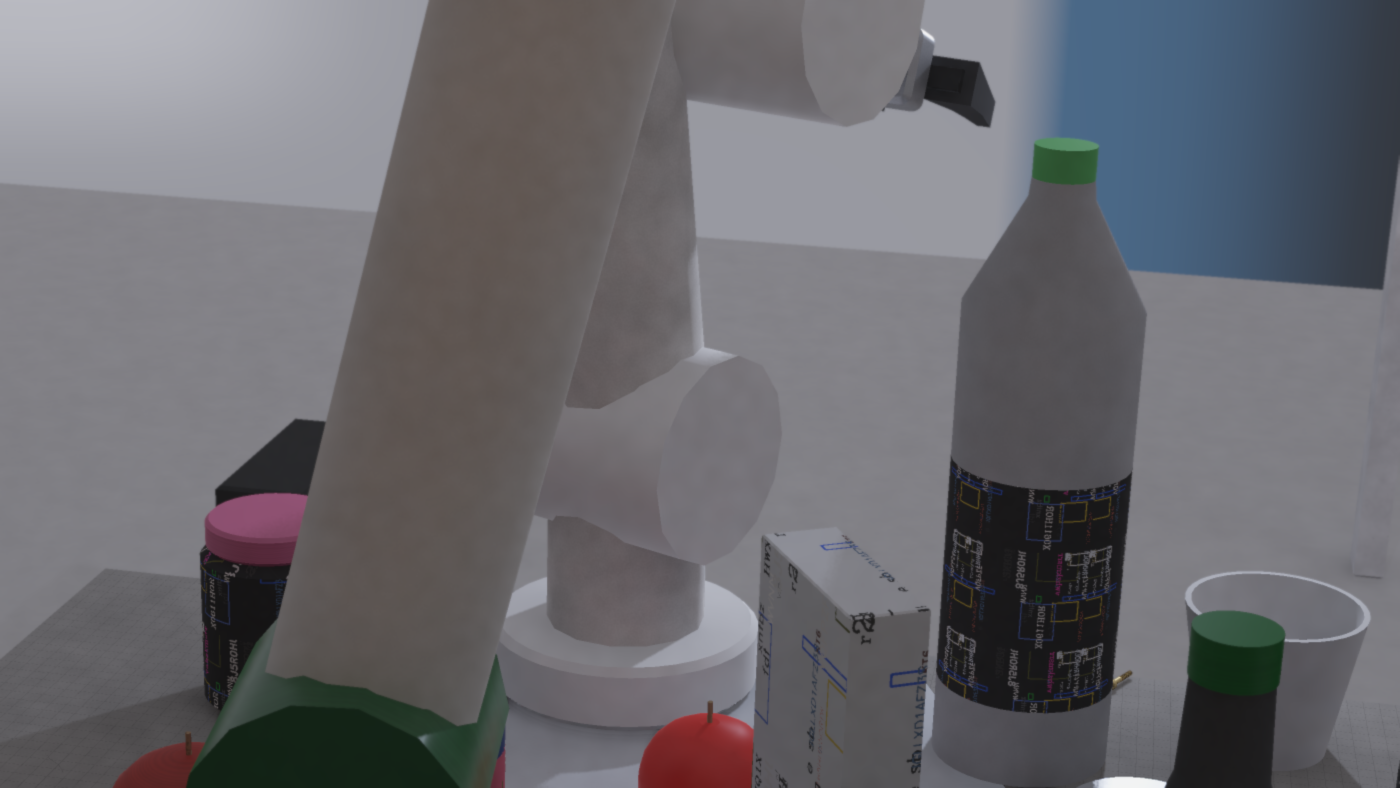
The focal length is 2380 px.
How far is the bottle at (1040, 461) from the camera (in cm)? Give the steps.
Real size: about 8.6 cm
Edge pixels: (951, 455), (1132, 469)
Size in the image = sqrt((1132 - 951)^2 + (469 - 455)^2) = 182 px
Depth = focal length * real size / size in the image = 2380 * 8.6 / 182 = 112.5 cm
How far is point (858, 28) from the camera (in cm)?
111.7
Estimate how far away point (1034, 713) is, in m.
1.155
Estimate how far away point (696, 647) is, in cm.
122.9
